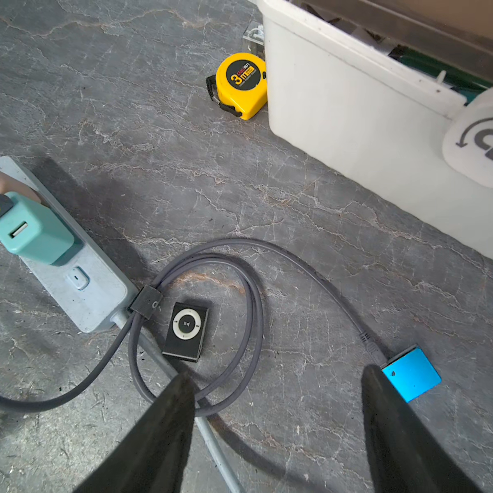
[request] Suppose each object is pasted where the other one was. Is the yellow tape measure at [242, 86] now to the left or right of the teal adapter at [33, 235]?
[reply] left
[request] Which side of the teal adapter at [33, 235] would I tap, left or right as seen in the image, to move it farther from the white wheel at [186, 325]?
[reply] right
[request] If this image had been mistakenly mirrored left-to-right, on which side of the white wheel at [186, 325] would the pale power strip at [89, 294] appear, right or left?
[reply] right
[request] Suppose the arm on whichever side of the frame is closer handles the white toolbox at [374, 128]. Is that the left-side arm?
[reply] no
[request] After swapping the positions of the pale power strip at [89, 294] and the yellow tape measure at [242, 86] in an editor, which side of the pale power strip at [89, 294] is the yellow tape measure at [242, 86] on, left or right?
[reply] left
